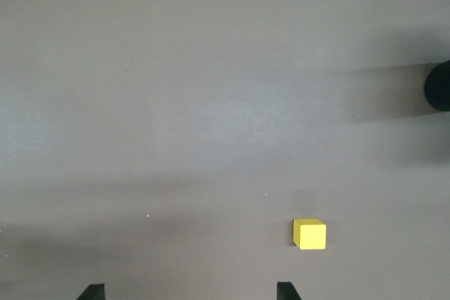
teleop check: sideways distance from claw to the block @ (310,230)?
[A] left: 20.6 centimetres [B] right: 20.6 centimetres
[B]

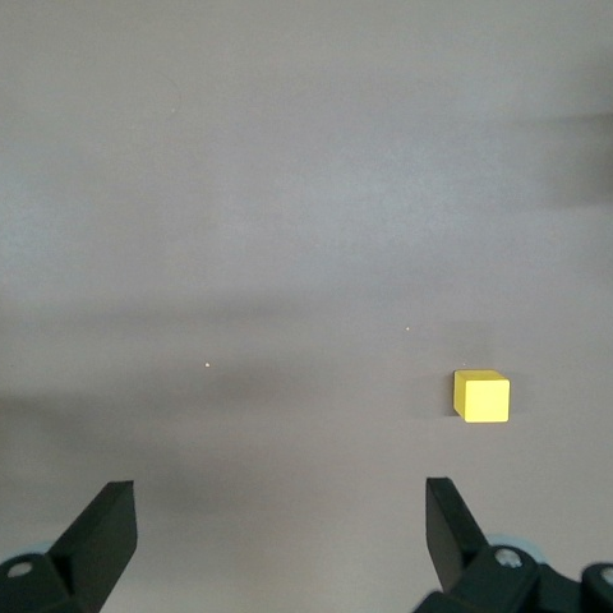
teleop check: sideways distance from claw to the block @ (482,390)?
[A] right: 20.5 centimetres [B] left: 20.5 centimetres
[A]

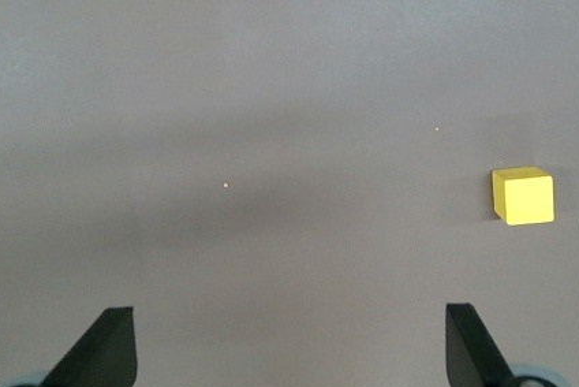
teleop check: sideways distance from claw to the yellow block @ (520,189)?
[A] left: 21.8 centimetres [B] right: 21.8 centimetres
[B]

